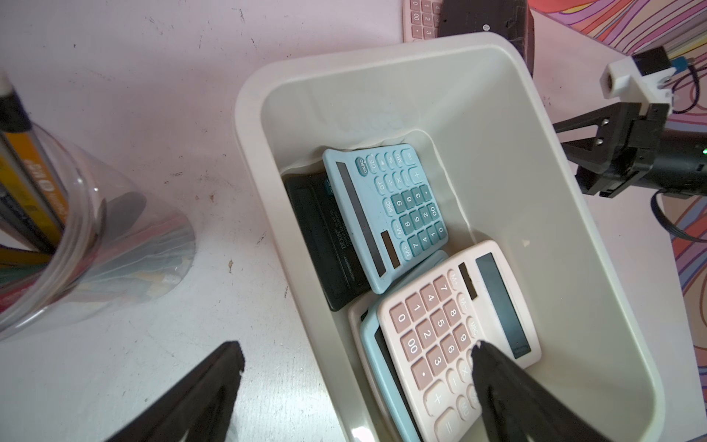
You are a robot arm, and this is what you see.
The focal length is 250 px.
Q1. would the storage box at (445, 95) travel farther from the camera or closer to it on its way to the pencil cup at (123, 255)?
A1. closer

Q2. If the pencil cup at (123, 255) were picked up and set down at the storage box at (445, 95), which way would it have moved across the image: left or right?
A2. right

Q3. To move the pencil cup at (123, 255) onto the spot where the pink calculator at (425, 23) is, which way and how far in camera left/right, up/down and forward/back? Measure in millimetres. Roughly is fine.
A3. 228 mm right / 283 mm up / 227 mm forward

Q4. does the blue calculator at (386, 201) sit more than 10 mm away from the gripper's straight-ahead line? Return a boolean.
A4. true

